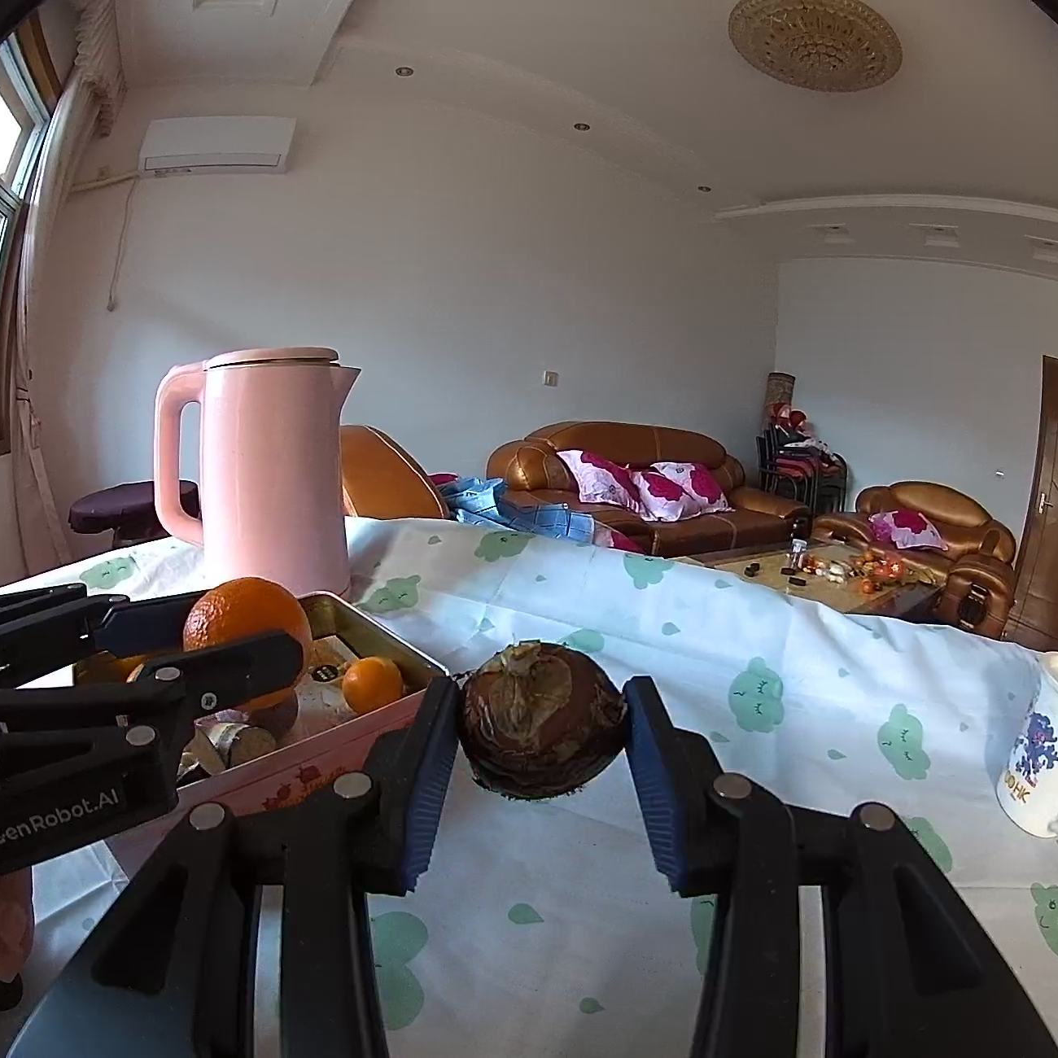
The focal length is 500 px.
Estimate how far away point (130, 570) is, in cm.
39.4
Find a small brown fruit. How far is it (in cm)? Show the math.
Location: (542, 714)
Edge pixels: (464, 747), (616, 689)
Apparent size = sqrt((616 - 464)**2 + (747 - 689)**2) = 163 px
Actual size ~ 3.7 cm
Distance = focal length * actual size / apparent size = 500 * 3.7 / 163 = 11.3 cm
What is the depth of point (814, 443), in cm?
358.6
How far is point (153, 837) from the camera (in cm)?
11.2
